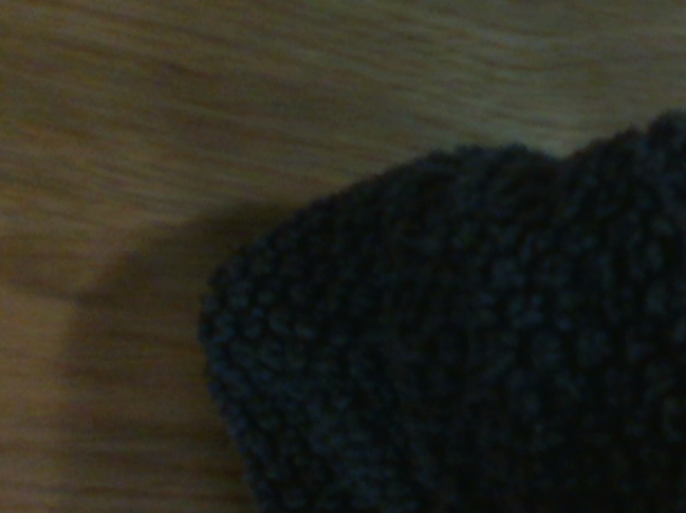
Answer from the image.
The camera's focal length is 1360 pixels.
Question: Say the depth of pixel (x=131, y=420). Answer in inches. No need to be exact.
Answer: 9 inches.

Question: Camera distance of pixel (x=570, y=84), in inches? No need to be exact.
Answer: 9 inches.

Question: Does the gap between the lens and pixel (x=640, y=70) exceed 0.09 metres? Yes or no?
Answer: Yes.

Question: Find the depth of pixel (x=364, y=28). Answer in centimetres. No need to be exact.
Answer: 23 centimetres.

